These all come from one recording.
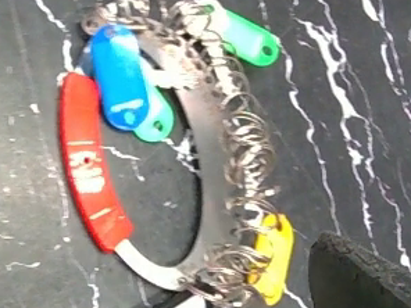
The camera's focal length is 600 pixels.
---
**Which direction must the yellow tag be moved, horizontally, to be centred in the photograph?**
left

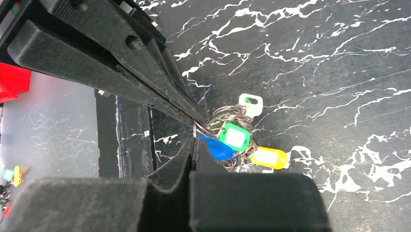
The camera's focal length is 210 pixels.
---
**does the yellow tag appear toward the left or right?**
right

